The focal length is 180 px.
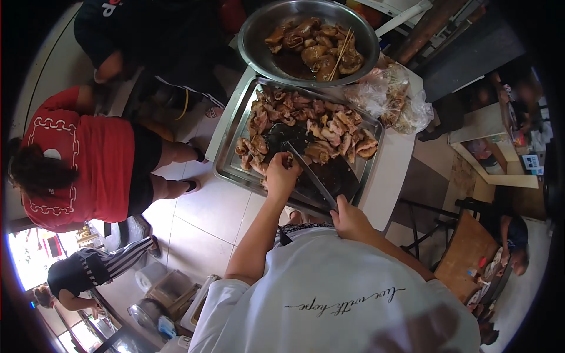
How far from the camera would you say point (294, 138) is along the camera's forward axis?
0.483 meters

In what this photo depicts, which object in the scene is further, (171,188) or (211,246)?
(211,246)

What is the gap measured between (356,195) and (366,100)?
0.271 metres

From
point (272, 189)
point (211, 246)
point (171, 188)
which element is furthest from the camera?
point (211, 246)

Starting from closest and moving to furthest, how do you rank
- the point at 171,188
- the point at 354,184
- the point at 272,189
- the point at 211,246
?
the point at 272,189 < the point at 354,184 < the point at 171,188 < the point at 211,246

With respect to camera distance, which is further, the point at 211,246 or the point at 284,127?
the point at 211,246

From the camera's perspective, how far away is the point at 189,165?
52.32 inches

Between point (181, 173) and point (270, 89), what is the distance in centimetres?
119.3

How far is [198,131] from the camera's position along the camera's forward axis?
1262 millimetres

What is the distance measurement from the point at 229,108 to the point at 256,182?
0.798 feet

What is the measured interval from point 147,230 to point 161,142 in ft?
3.938

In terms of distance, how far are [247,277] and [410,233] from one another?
1.434m

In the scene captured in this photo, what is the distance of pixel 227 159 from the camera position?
20.15 inches

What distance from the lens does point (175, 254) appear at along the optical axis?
1374 mm

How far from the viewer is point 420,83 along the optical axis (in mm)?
446

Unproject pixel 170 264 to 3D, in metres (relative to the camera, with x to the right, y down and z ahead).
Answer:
(-1.102, 0.795, 1.396)

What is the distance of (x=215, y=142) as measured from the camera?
0.509 meters

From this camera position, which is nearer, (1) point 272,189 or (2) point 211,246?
(1) point 272,189

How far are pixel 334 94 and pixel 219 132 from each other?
0.368m

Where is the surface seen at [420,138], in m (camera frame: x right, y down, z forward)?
(1.146, -0.380, 1.131)

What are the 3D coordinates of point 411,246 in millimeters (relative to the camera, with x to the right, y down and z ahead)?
(1074, 522, 1146)

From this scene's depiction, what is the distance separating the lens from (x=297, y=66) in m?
0.479

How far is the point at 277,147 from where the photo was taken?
488 mm
